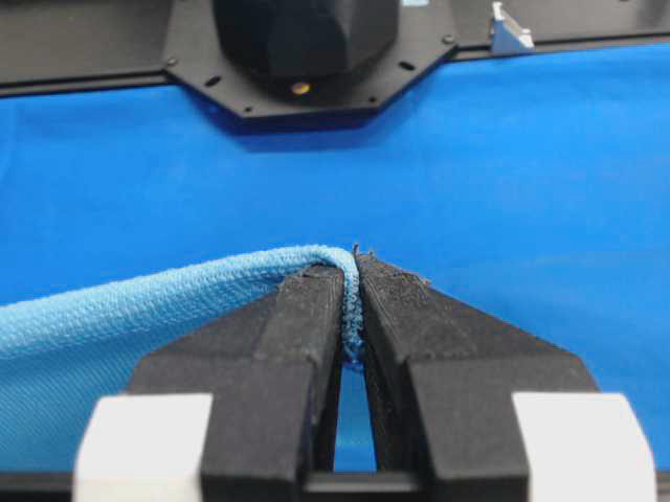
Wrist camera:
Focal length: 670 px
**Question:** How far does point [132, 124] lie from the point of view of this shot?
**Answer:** About 44.2 cm

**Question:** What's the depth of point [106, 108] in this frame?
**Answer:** About 45.3 cm

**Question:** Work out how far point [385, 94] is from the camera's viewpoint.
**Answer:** About 41.5 cm

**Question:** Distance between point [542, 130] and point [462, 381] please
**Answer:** About 37.0 cm

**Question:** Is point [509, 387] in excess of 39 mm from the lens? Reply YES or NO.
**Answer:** YES

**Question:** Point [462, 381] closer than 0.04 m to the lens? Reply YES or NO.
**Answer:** NO

